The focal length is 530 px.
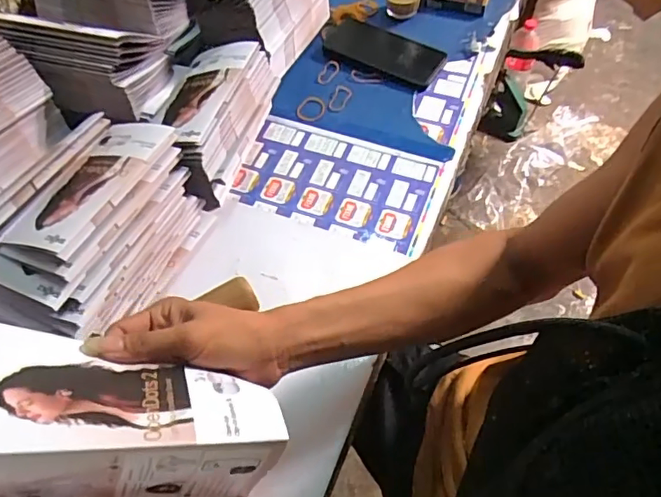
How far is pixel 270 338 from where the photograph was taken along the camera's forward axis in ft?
1.251

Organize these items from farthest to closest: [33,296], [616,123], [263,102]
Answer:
1. [616,123]
2. [263,102]
3. [33,296]

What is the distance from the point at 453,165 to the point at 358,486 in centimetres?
82.3

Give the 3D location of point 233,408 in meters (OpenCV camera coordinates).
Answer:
(-0.058, 0.096, 0.316)

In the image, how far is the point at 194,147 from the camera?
560mm

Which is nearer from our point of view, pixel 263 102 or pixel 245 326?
pixel 245 326

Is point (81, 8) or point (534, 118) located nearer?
point (81, 8)

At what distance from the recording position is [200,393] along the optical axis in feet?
1.074

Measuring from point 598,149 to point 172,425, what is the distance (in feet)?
5.453

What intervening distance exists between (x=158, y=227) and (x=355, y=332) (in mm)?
250

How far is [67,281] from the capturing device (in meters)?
0.472

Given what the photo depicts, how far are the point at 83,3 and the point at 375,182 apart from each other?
0.436 m

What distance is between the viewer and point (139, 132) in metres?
0.558

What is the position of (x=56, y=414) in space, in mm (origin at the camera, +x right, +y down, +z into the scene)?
(-148, 89, 284)

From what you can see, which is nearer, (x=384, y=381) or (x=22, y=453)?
(x=22, y=453)

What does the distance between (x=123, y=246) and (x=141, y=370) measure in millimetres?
197

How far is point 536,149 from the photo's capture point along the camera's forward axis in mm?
1643

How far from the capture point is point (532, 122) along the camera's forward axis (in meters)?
1.696

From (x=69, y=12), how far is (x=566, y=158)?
1418 millimetres

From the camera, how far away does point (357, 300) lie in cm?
42.1

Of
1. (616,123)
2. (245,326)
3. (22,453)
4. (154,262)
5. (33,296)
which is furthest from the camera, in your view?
(616,123)

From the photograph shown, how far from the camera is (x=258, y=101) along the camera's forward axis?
0.645 meters

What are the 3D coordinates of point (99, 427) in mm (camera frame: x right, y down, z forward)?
(-123, 96, 281)
